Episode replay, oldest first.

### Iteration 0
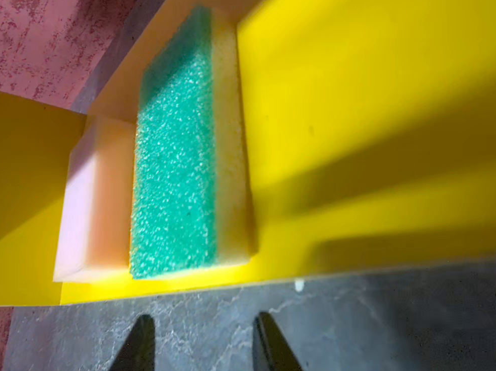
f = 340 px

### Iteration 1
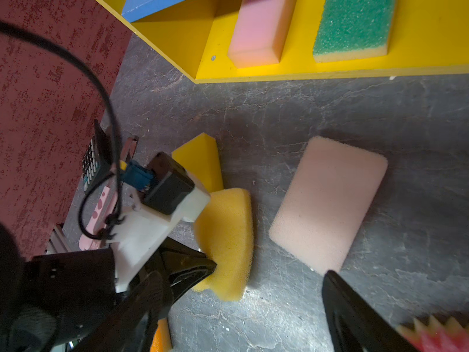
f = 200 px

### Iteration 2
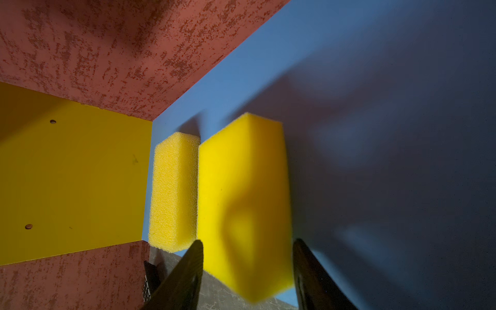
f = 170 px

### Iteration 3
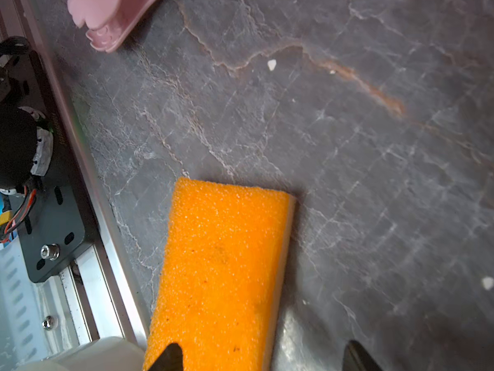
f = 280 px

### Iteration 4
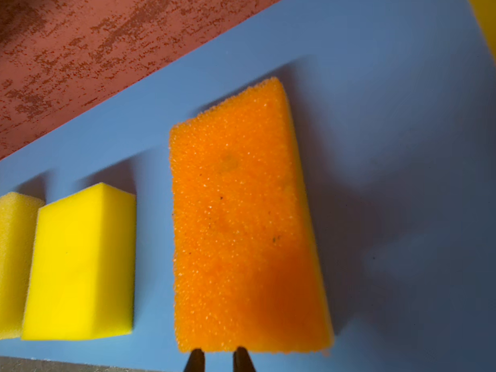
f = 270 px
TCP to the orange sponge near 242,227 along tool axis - 4.7 cm.
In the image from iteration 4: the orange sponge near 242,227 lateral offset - Right by 1.5 cm.
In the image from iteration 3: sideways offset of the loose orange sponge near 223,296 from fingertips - Left by 1.7 cm.
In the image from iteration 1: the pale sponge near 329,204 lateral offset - Right by 8.6 cm.
